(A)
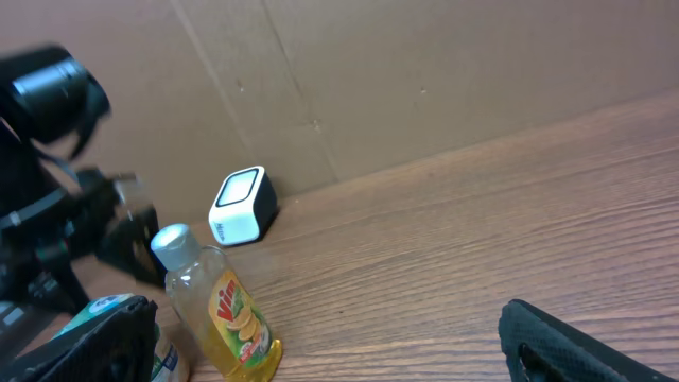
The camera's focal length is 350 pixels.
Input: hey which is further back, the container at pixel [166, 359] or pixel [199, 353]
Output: The more distant is pixel [199, 353].
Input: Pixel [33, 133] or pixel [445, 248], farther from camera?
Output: That's pixel [445, 248].
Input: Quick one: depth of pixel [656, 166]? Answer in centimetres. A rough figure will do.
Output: About 38cm from the camera.
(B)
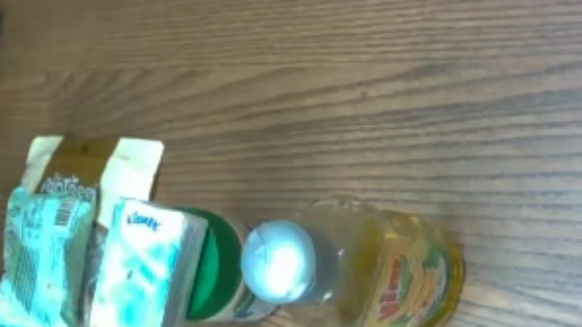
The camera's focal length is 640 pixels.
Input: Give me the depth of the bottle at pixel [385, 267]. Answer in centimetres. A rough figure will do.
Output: Approximately 27cm.
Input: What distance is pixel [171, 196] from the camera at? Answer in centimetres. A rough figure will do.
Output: It's 48cm away.
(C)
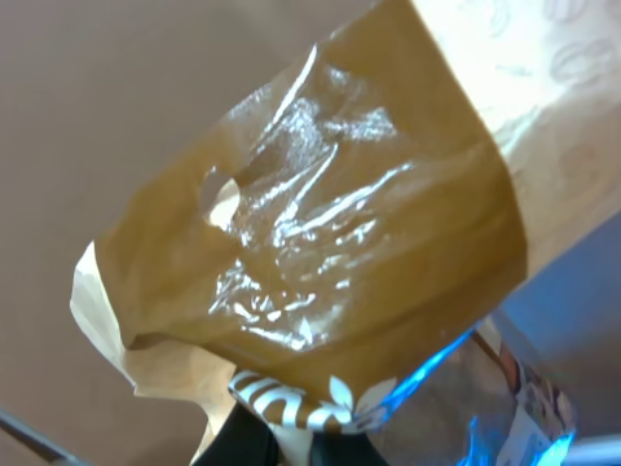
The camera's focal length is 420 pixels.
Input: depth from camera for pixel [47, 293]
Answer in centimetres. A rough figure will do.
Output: Maybe 34cm.
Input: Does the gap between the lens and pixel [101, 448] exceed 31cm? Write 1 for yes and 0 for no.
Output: 1
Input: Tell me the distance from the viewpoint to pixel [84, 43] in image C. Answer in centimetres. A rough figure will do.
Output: It's roughly 20cm from the lens.
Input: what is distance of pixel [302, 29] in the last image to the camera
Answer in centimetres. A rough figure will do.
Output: I'd estimate 17cm.
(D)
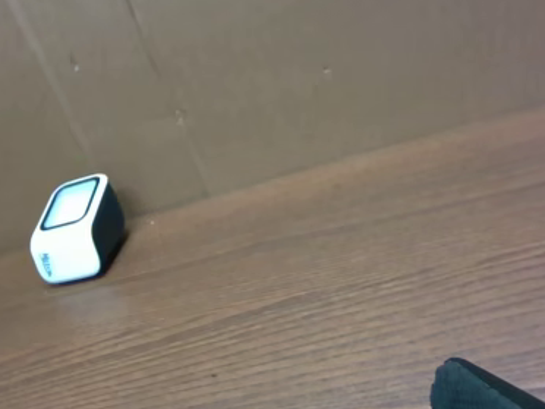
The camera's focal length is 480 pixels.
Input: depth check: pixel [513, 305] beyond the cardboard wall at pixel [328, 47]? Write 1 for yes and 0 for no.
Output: 0
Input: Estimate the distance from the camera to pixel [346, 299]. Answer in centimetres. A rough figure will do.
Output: Approximately 39cm.
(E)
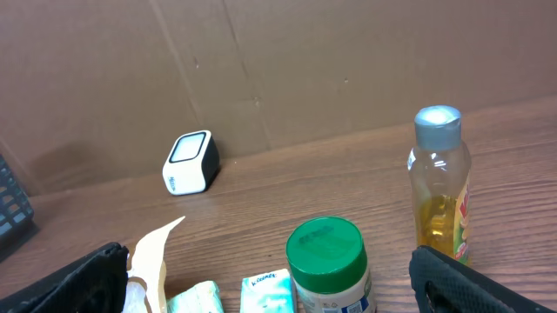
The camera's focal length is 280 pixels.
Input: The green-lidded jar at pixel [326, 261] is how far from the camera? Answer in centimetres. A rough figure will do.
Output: Close to 22cm.
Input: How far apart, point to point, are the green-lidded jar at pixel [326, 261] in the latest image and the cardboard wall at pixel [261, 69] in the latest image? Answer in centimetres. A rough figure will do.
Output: roughly 45cm
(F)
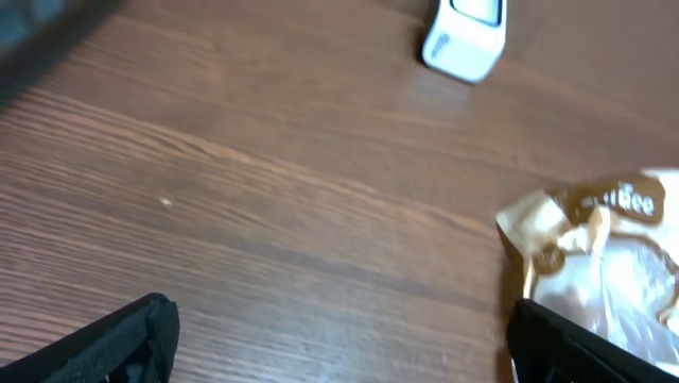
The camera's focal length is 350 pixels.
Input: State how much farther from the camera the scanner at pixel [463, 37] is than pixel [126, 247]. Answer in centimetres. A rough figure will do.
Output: About 22cm further away.
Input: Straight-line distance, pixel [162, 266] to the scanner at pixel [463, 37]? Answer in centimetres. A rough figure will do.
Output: roughly 39cm
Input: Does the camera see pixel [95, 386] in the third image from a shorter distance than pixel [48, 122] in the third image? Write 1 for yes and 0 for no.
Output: 0
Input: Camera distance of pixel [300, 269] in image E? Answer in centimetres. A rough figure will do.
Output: Depth: 22cm.
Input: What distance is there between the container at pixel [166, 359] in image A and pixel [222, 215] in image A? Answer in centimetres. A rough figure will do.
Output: I'd say 26cm.
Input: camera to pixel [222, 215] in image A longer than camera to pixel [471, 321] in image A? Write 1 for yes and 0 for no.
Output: 1
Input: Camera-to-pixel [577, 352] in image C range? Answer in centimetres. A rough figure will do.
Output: The camera is 23cm from pixel [577, 352] in image C.
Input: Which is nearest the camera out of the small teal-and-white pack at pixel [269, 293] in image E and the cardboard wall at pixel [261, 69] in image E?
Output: The small teal-and-white pack.
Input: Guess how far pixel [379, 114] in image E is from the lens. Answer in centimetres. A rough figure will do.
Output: Around 58cm.
